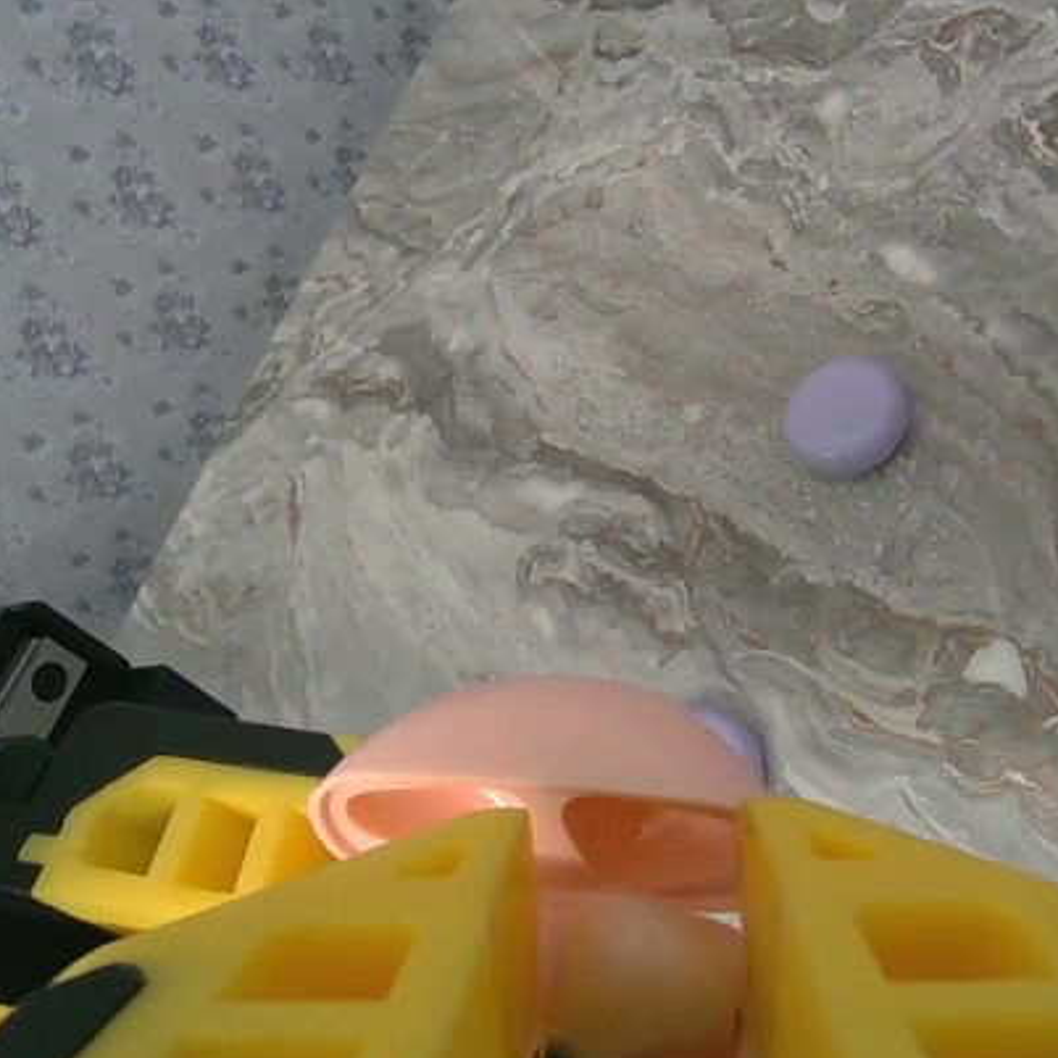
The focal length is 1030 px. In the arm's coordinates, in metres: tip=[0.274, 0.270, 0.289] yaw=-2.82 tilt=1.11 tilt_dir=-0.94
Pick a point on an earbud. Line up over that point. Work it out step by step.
Earbud: pixel (635, 988)
Spot straight below the gripper: (637, 850)
Offset right in the picture ≈ -0.004 m
Offset up in the picture ≈ -0.011 m
Picture right, in the arm's axes = (cos(yaw), sin(yaw)) = (cos(-2.82), sin(-2.82)) = (-0.949, -0.316)
Picture up, in the arm's axes = (-sin(yaw), cos(yaw)) = (0.316, -0.949)
Move = offset right × picture right + offset up × picture up = -0.004 × (-0.949, -0.316) + (-0.011) × (0.316, -0.949) = (0.000, 0.012) m
New position = tip + move = (0.274, 0.270) + (0.000, 0.012) = (0.274, 0.282) m
Distance to move = √(0.000² + 0.012²) = 0.012 m
Already lined up (within 0.02 m)? 0.012 < 0.02, so yes
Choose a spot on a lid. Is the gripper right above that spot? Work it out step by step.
Lid: pixel (530, 777)
Spot straight below the gripper: (637, 850)
Offset right in the picture ≈ -0.006 m
Offset up in the picture ≈ 0.005 m
Picture right, in the arm's axes = (cos(yaw), sin(yaw)) = (cos(-2.82), sin(-2.82)) = (-0.949, -0.316)
Picture up, in the arm's axes = (-sin(yaw), cos(yaw)) = (0.316, -0.949)
Move = offset right × picture right + offset up × picture up = -0.006 × (-0.949, -0.316) + 0.005 × (0.316, -0.949) = (0.007, -0.003) m
New position = tip + move = (0.274, 0.270) + (0.007, -0.003) = (0.281, 0.267) m
Distance to move = √(0.007² + (-0.003)²) = 0.008 m
Lined up (within 0.02 m)? 0.008 < 0.02, so yes
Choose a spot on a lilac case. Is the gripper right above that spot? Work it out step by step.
Lilac case: pixel (848, 417)
Spot straight below the gripper: (637, 850)
Offset right in the picture ≈ -0.050 m, ignoring height (the point only appears right of the landing spot because of the viewpoint)
Offset up in the picture ≈ 0.210 m
Picture right, in the arm's axes = (cos(yaw), sin(yaw)) = (cos(-2.82), sin(-2.82)) = (-0.949, -0.316)
Picture up, in the arm's axes = (-sin(yaw), cos(yaw)) = (0.316, -0.949)
Move = offset right × picture right + offset up × picture up = -0.050 × (-0.949, -0.316) + 0.210 × (0.316, -0.949) = (0.114, -0.183) m
New position = tip + move = (0.274, 0.270) + (0.114, -0.183) = (0.388, 0.087) m
Distance to move = √(0.114² + (-0.183)²) = 0.216 m
Lined up (within 0.02 m)? 0.216 ≥ 0.02, so no
